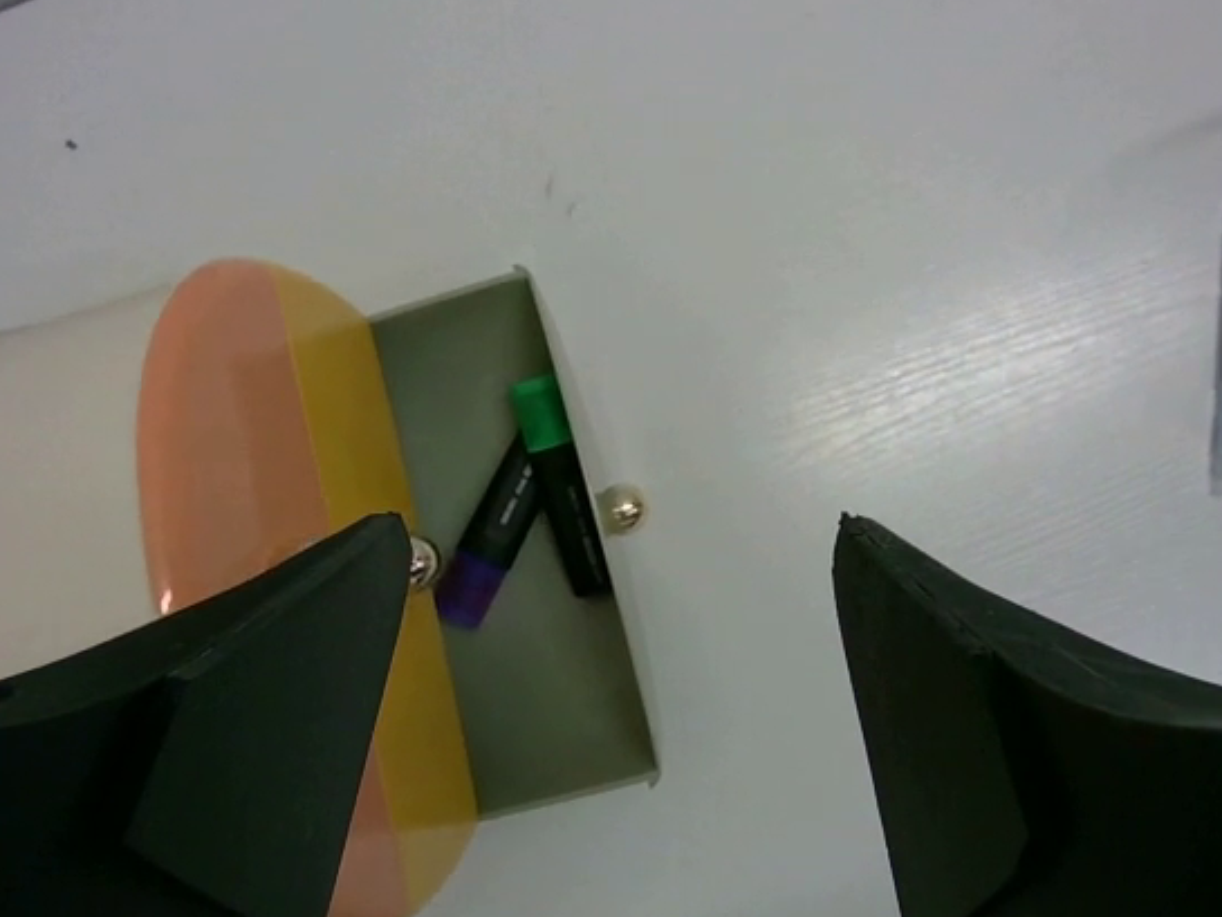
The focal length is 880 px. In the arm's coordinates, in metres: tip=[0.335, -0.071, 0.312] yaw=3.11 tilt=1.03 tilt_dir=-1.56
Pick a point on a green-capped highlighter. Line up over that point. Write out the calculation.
Green-capped highlighter: at (559, 476)
Where the gripper would land: (682, 556)
Error right in the image ~ -0.053 m
Error up in the image ~ 0.036 m
Image right, in the arm's axes = (cos(yaw), sin(yaw)) = (cos(3.11), sin(3.11)) = (-1.000, 0.032)
Image up, in the arm's axes = (-sin(yaw), cos(yaw)) = (-0.032, -1.000)
Move = error right * image right + error up * image up = -0.053 * (-1.000, 0.032) + 0.036 * (-0.032, -1.000) = (0.052, -0.038) m
Goal = tip + move = (0.335, -0.071) + (0.052, -0.038) = (0.387, -0.109) m
Distance to move = sqrt(0.052**2 + (-0.038)**2) = 0.064 m
Already lined up (within 0.02 m)? 0.064 >= 0.02, so no
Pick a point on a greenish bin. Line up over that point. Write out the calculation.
Greenish bin: at (577, 718)
Where the gripper would land: (682, 556)
Error right in the image ~ -0.046 m
Error up in the image ~ -0.070 m
Image right, in the arm's axes = (cos(yaw), sin(yaw)) = (cos(3.11), sin(3.11)) = (-1.000, 0.032)
Image up, in the arm's axes = (-sin(yaw), cos(yaw)) = (-0.032, -1.000)
Move = error right * image right + error up * image up = -0.046 * (-1.000, 0.032) + (-0.070) * (-0.032, -1.000) = (0.048, 0.069) m
Goal = tip + move = (0.335, -0.071) + (0.048, 0.069) = (0.383, -0.002) m
Distance to move = sqrt(0.048**2 + 0.069**2) = 0.084 m
Already lined up (within 0.02 m)? 0.084 >= 0.02, so no
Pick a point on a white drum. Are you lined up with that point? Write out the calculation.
White drum: at (39, 427)
Where the gripper would land: (682, 556)
Error right in the image ~ -0.154 m
Error up in the image ~ 0.032 m
Image right, in the arm's axes = (cos(yaw), sin(yaw)) = (cos(3.11), sin(3.11)) = (-1.000, 0.032)
Image up, in the arm's axes = (-sin(yaw), cos(yaw)) = (-0.032, -1.000)
Move = error right * image right + error up * image up = -0.154 * (-1.000, 0.032) + 0.032 * (-0.032, -1.000) = (0.153, -0.037) m
Goal = tip + move = (0.335, -0.071) + (0.153, -0.037) = (0.488, -0.108) m
Distance to move = sqrt(0.153**2 + (-0.037)**2) = 0.157 m
Lined up (within 0.02 m)? 0.157 >= 0.02, so no
